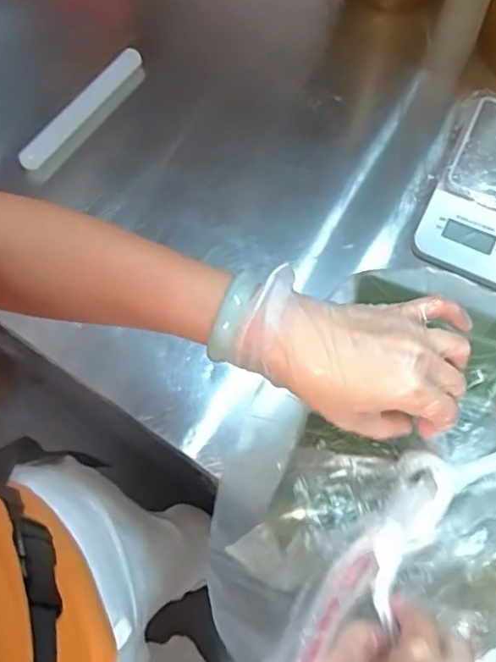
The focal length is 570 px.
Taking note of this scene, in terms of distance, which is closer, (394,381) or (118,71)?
(394,381)

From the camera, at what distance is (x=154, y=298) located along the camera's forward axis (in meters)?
0.339

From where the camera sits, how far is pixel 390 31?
819 mm

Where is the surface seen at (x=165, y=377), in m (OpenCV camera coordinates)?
(-0.085, 0.045, 0.593)

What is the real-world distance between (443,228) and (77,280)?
437 millimetres

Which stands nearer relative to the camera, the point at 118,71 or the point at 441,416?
the point at 441,416

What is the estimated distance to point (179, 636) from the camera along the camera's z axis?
3.910 ft

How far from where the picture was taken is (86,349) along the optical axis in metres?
0.626

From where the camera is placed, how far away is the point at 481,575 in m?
0.366

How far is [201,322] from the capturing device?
34.2 cm

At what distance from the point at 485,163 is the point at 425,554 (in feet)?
1.500

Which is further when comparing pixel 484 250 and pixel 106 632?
pixel 484 250

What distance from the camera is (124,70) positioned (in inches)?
29.65

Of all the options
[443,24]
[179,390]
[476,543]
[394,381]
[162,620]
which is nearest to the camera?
[394,381]

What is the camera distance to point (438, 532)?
35.6 centimetres

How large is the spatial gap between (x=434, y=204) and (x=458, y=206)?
26 millimetres

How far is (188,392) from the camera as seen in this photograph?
1.915 feet

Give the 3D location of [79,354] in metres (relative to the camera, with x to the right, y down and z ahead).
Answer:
(-0.182, 0.023, 0.624)

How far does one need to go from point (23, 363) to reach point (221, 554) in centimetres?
106.4

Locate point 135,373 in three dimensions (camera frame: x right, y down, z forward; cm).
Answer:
(-11.7, 4.2, 59.7)

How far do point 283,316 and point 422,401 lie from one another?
0.094 meters

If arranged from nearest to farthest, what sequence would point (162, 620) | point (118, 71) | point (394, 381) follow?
point (394, 381) < point (118, 71) < point (162, 620)
